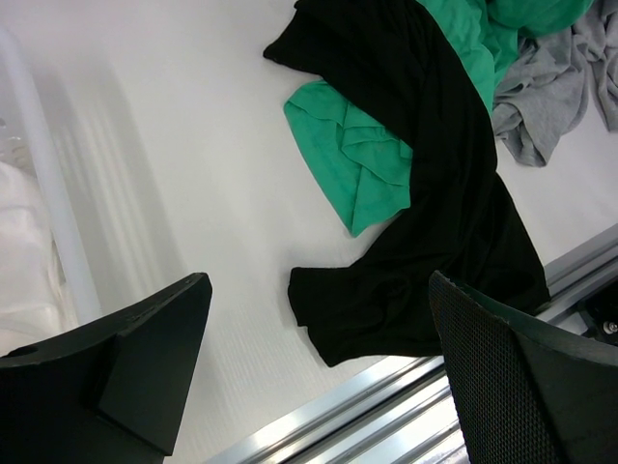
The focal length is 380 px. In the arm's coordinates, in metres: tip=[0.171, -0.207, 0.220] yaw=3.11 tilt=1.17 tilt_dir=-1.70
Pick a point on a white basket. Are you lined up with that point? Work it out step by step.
White basket: pixel (24, 128)
Going straight down, the gripper lands at: (270, 318)
Gap right in the image ≈ -0.175 m
Gap up in the image ≈ 0.114 m
Image right, in the arm's axes = (cos(yaw), sin(yaw)) = (cos(3.11), sin(3.11)) = (-1.000, 0.032)
Image up, in the arm's axes = (-sin(yaw), cos(yaw)) = (-0.032, -1.000)
Move = gap right × image right + gap up × image up = -0.175 × (-1.000, 0.032) + 0.114 × (-0.032, -1.000) = (0.171, -0.120) m
New position = tip + move = (0.171, -0.207) + (0.171, -0.120) = (0.342, -0.327) m
Distance to move = √(0.171² + (-0.120)²) = 0.209 m
Lined up (within 0.02 m)? 0.209 ≥ 0.02, so no
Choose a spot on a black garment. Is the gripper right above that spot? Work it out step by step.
Black garment: pixel (382, 52)
Going straight down, the gripper lands at: (270, 318)
Gap right in the image ≈ 0.098 m
Gap up in the image ≈ 0.254 m
Image right, in the arm's axes = (cos(yaw), sin(yaw)) = (cos(3.11), sin(3.11)) = (-1.000, 0.032)
Image up, in the arm's axes = (-sin(yaw), cos(yaw)) = (-0.032, -1.000)
Move = gap right × image right + gap up × image up = 0.098 × (-1.000, 0.032) + 0.254 × (-0.032, -1.000) = (-0.106, -0.251) m
New position = tip + move = (0.171, -0.207) + (-0.106, -0.251) = (0.065, -0.458) m
Distance to move = √((-0.106)² + (-0.251)²) = 0.272 m
Lined up (within 0.02 m)? 0.272 ≥ 0.02, so no
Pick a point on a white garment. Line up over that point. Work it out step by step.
White garment: pixel (33, 318)
Going straight down, the gripper lands at: (270, 318)
Gap right in the image ≈ -0.167 m
Gap up in the image ≈ -0.006 m
Image right, in the arm's axes = (cos(yaw), sin(yaw)) = (cos(3.11), sin(3.11)) = (-1.000, 0.032)
Image up, in the arm's axes = (-sin(yaw), cos(yaw)) = (-0.032, -1.000)
Move = gap right × image right + gap up × image up = -0.167 × (-1.000, 0.032) + (-0.006) × (-0.032, -1.000) = (0.167, 0.001) m
New position = tip + move = (0.171, -0.207) + (0.167, 0.001) = (0.338, -0.206) m
Distance to move = √(0.167² + 0.001²) = 0.167 m
Lined up to begin with (within 0.02 m)? 0.167 ≥ 0.02, so no
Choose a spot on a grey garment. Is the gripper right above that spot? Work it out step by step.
Grey garment: pixel (542, 96)
Going straight down, the gripper lands at: (270, 318)
Gap right in the image ≈ 0.294 m
Gap up in the image ≈ 0.244 m
Image right, in the arm's axes = (cos(yaw), sin(yaw)) = (cos(3.11), sin(3.11)) = (-1.000, 0.032)
Image up, in the arm's axes = (-sin(yaw), cos(yaw)) = (-0.032, -1.000)
Move = gap right × image right + gap up × image up = 0.294 × (-1.000, 0.032) + 0.244 × (-0.032, -1.000) = (-0.302, -0.235) m
New position = tip + move = (0.171, -0.207) + (-0.302, -0.235) = (-0.131, -0.442) m
Distance to move = √((-0.302)² + (-0.235)²) = 0.383 m
Lined up (within 0.02 m)? 0.383 ≥ 0.02, so no
